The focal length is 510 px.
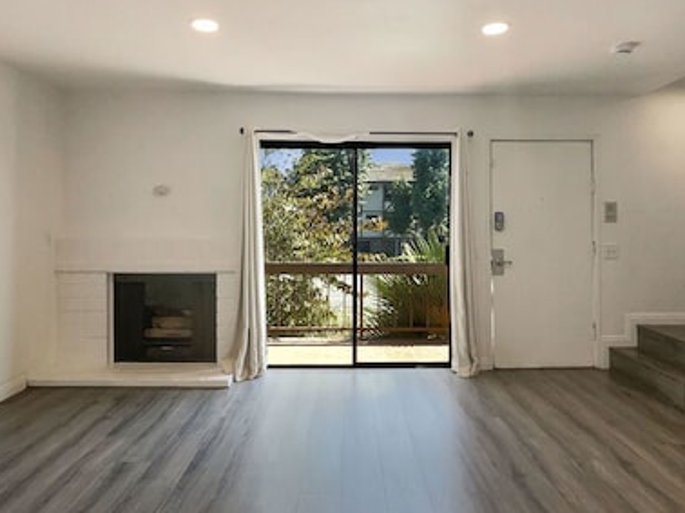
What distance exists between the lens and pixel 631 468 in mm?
2954

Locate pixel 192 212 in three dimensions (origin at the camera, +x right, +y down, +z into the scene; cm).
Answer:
(-140, -44, 483)

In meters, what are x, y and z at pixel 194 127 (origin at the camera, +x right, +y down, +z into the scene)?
(-1.39, -1.24, 4.74)

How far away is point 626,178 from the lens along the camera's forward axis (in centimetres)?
476

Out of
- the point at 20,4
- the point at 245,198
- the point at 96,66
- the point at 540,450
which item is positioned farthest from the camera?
the point at 245,198

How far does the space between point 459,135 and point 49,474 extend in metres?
3.96

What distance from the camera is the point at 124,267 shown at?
4.80m

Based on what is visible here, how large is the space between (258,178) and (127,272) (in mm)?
1486

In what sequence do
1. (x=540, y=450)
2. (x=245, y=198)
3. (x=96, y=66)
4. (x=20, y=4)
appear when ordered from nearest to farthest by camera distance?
(x=20, y=4) < (x=540, y=450) < (x=96, y=66) < (x=245, y=198)

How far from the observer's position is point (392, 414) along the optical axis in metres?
3.82

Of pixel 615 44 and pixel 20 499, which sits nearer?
pixel 20 499

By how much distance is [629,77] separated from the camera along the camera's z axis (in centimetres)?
400

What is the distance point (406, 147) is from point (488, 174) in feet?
2.71

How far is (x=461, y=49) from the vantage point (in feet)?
11.1

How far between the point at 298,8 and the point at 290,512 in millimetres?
2557

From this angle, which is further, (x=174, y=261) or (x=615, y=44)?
(x=174, y=261)

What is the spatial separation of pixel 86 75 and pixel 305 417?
3237 mm

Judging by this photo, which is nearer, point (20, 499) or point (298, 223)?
point (20, 499)

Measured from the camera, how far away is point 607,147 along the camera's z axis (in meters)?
4.75

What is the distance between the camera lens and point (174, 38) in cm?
321

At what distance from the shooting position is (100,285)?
15.8 ft

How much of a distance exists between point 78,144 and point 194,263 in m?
1.57

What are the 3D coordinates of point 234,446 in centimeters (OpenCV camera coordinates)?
(-66, 114, 332)
